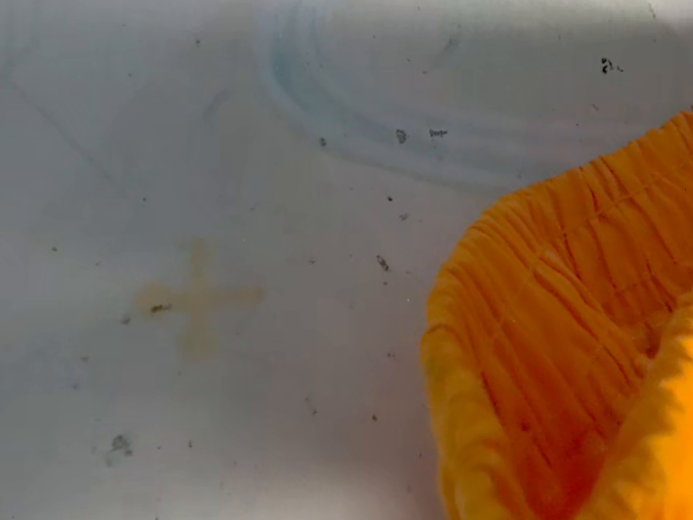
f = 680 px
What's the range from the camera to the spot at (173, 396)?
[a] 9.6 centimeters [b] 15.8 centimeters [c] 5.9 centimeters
b

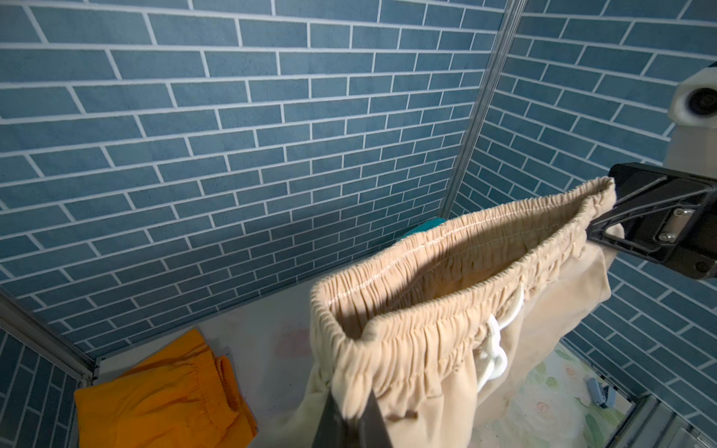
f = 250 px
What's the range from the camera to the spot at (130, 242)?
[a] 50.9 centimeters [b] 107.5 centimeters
a

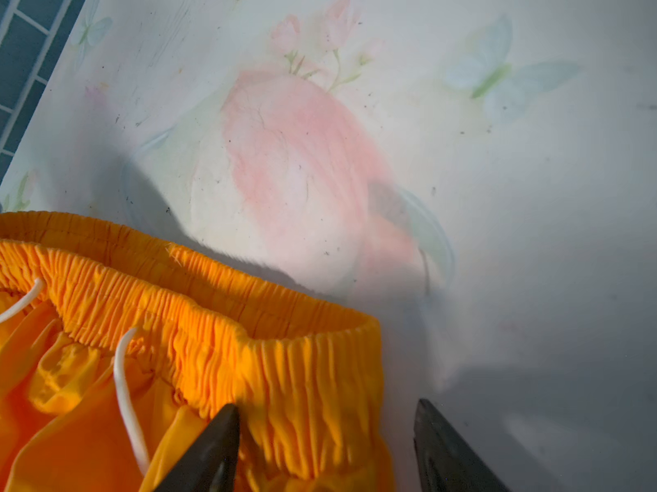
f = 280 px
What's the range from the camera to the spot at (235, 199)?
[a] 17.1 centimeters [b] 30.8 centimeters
a

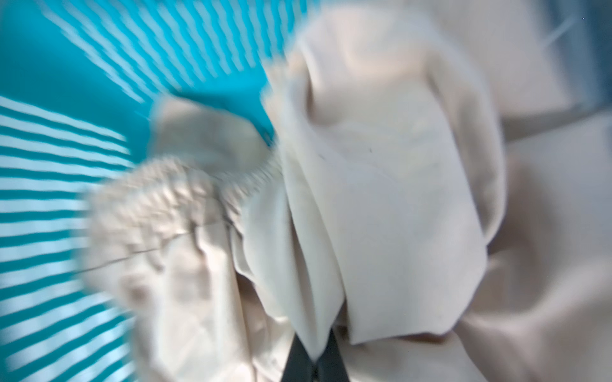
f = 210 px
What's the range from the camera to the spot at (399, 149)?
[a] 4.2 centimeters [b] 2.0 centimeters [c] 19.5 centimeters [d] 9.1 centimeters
d

